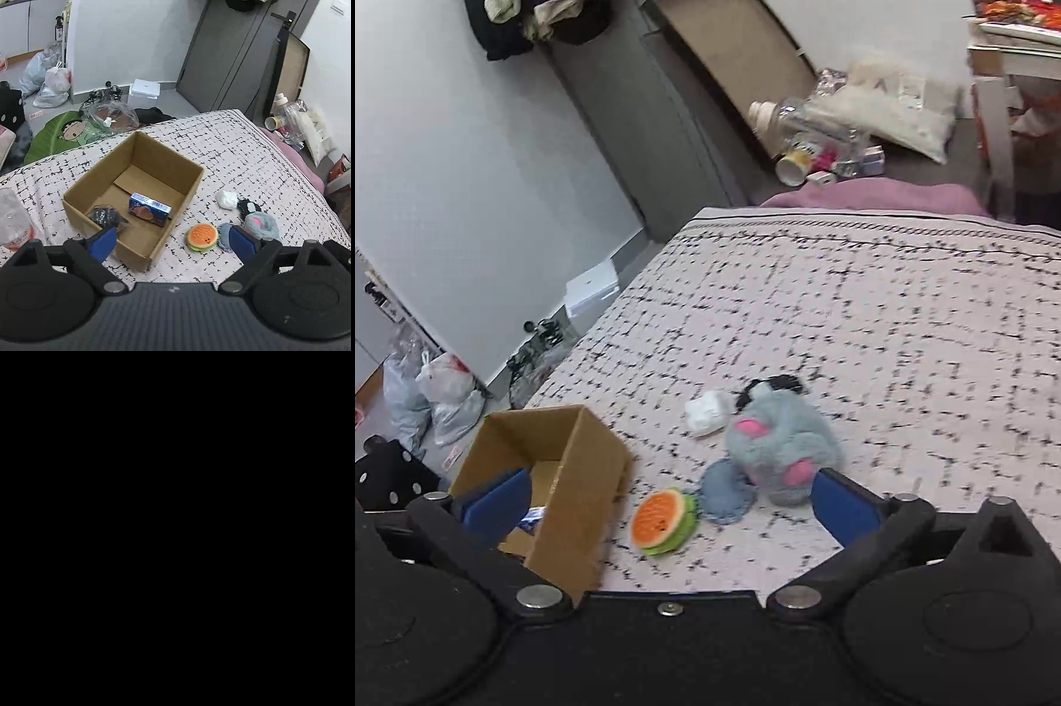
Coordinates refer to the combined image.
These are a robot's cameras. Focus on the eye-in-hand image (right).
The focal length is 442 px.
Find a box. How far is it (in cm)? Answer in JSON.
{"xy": [562, 477], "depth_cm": 35.2}
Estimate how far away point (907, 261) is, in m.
0.453
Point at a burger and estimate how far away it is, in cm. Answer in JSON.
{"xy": [663, 521], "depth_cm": 35.0}
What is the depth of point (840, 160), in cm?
70.7
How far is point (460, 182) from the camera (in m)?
1.257
